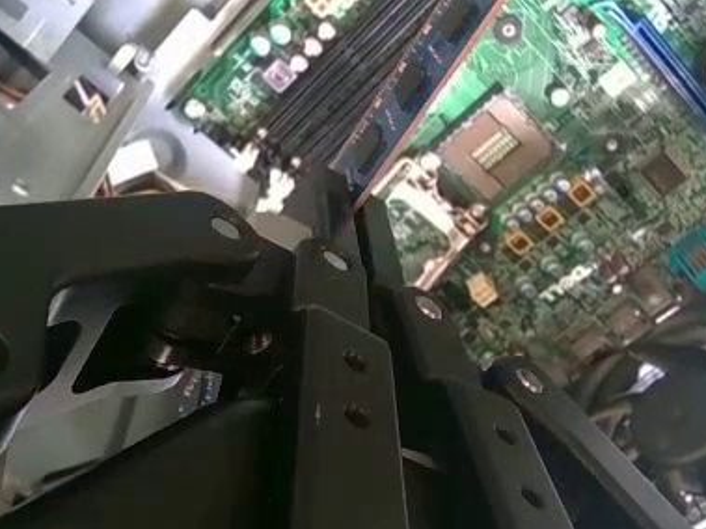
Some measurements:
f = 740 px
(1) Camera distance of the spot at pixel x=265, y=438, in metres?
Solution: 0.083 m
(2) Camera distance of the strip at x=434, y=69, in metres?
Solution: 0.143 m
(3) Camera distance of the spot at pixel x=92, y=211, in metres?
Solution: 0.095 m
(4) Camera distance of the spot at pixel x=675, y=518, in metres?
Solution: 0.098 m
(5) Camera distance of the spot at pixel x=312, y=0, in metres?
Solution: 0.289 m
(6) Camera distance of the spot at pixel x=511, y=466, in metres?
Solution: 0.085 m
